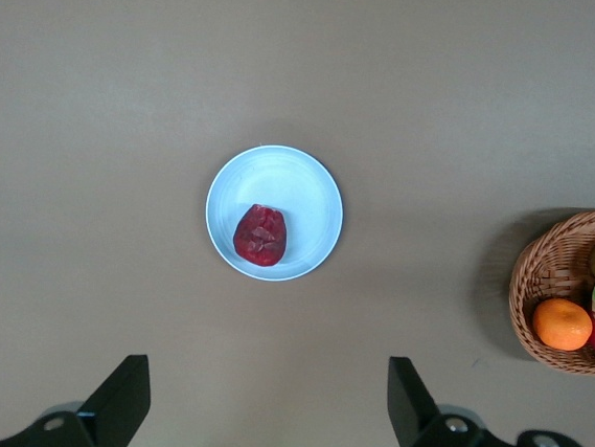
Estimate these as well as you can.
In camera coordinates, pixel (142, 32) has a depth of 57 cm.
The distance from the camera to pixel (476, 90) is 59 cm.
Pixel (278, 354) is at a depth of 66 cm.
